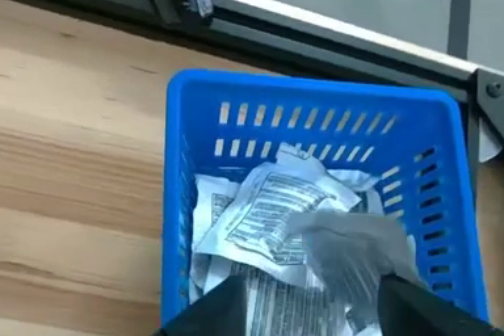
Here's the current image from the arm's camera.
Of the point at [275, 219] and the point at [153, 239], the point at [153, 239] is lower.
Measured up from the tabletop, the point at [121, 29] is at 0 centimetres.
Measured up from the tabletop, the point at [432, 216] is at 4 centimetres.
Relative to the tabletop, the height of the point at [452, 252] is 5 centimetres.
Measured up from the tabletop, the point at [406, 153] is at 3 centimetres.
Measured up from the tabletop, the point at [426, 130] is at 5 centimetres.
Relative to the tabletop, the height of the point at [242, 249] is 5 centimetres.
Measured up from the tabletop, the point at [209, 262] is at 4 centimetres.
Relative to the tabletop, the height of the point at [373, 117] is 4 centimetres.
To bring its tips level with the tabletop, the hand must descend 9 centimetres.
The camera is 19 centimetres above the tabletop.
